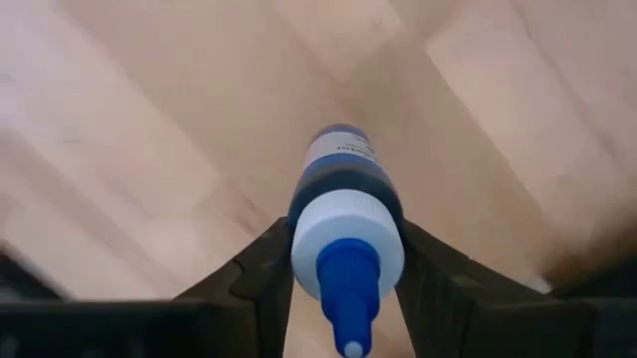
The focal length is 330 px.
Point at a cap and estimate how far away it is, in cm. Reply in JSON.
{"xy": [348, 268], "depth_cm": 7.4}
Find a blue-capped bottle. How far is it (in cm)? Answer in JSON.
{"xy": [345, 212], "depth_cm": 8.1}
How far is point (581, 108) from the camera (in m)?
0.175
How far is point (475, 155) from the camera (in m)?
0.190
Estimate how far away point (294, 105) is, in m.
0.192
